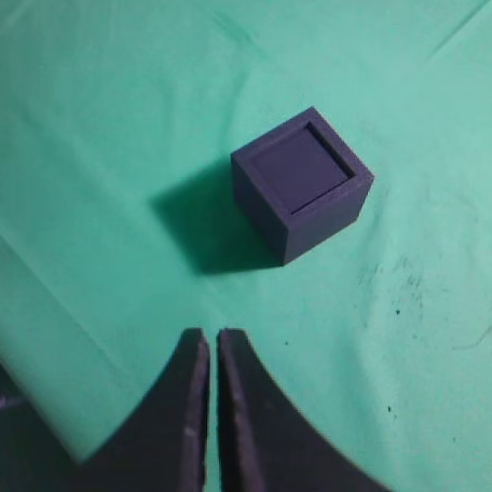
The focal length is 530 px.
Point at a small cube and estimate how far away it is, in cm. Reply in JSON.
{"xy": [302, 167], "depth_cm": 42.5}
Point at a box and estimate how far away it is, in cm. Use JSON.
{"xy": [317, 218], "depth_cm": 41.7}
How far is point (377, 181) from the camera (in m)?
0.50
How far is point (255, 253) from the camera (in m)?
0.48
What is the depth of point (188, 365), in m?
0.10
